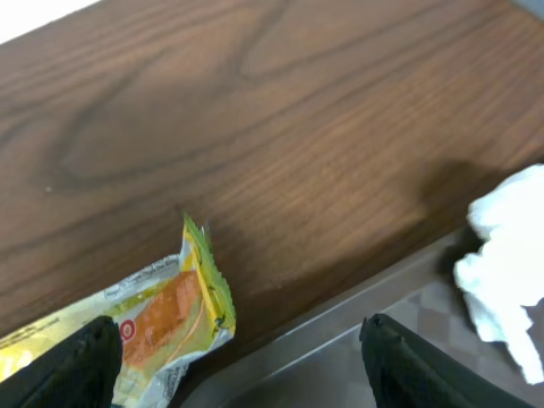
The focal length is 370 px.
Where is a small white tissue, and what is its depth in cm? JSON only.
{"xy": [534, 220], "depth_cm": 13.2}
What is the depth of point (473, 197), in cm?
18.1
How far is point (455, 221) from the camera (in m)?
0.176
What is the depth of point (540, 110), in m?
0.203
